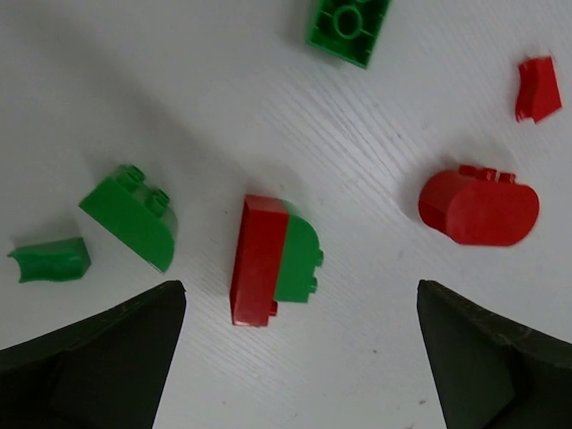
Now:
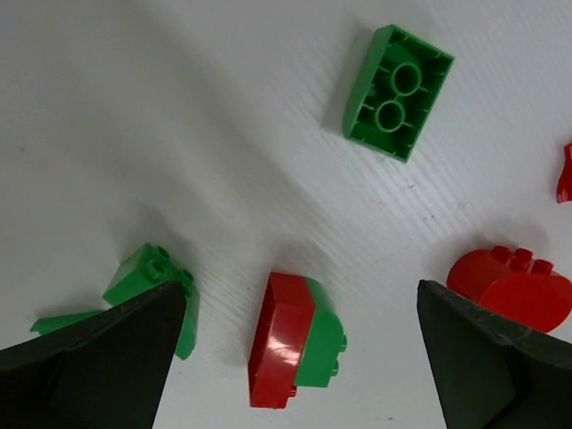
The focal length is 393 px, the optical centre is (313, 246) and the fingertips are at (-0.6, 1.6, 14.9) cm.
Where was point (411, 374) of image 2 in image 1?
[390, 303]
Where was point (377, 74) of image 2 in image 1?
out of view
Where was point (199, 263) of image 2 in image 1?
[175, 184]
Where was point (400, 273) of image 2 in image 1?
[373, 195]
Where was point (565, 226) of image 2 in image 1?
[525, 141]
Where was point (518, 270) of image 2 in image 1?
[484, 181]
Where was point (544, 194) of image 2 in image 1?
[503, 113]
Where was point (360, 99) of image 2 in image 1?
[318, 6]
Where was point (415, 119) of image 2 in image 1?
[372, 27]
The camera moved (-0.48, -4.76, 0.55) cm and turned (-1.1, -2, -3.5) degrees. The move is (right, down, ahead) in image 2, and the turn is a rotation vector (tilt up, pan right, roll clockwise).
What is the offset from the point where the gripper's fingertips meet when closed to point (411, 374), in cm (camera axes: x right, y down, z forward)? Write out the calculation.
Same point in image 1: (390, 303)
Lens distortion: small
Corrected for the turn = (390, 303) rotated by (1.1, 2, 3.5) degrees = (401, 301)
Shift in y = 301 - 374 = -73 px
Pixels from centre = 301 - 246 = 55 px
Depth = (focal length * move down - pixels from centre * move ahead) / shift = (393 * (-4.76) - 55 * 0.55) / (-73) = (-1870.68 - 30.25) / (-73) = -1900.93 / (-73) = 26.0 cm
Right of the camera = (x - centre x) * depth / focal length = (411 - 313) * 26.0 / 393 = 6.5 cm
Down from the camera = (y - centre y) * depth / focal length = (374 - 246) * 26.0 / 393 = 8.5 cm
Offset = (right, down, depth) - fingertips = (6.5, 8.5, 26.0) - (-0.6, 1.6, 14.9) = (7.1, 6.9, 11.1) cm
Would closing now pinch that exact spot? no
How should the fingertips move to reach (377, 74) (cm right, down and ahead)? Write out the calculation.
Same point in image 1: out of view, so can't triangulate
Estimated depth ~ 16.8 cm
Right of the camera = (x - centre x) * depth / focal length = (377 - 313) * 16.8 / 393 = 2.7 cm
Down from the camera = (y - centre y) * depth / focal length = (74 - 246) * 16.8 / 393 = -7.4 cm
Offset = (right, down, depth) - fingertips = (2.7, -7.4, 16.8) - (-0.6, 1.6, 14.9) = (3.3, -9.0, 1.9) cm
Would closing now pinch that exact spot? no
